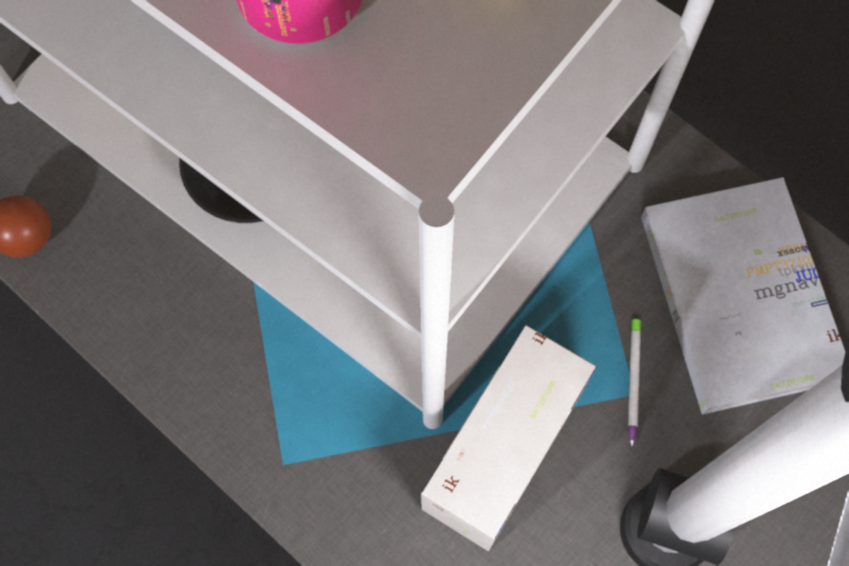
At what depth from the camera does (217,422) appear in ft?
3.35

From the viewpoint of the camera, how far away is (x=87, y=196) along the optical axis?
1.09 meters

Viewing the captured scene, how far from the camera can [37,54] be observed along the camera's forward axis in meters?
1.14

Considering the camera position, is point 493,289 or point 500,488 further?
point 493,289

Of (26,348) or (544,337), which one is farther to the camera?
(26,348)

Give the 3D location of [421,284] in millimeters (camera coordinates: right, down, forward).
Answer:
(-2, 1, 651)

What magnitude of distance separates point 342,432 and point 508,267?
0.692 feet

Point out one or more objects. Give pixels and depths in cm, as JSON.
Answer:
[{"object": "ball", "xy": [22, 225], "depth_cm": 102.5}, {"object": "box", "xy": [506, 437], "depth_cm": 91.5}]

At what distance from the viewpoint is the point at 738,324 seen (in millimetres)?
1022

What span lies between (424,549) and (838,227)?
42.56 inches

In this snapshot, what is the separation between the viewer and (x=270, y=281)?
1.05 metres

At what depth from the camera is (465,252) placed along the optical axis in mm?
802

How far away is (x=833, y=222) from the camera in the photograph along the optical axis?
179.7 cm

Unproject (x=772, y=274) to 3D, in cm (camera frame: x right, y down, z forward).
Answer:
(31.3, -0.8, 103.7)

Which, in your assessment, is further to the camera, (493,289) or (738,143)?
(738,143)

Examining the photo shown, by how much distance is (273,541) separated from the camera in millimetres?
1645

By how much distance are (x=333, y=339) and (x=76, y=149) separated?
1.045 ft

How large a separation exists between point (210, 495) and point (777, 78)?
1.11 meters
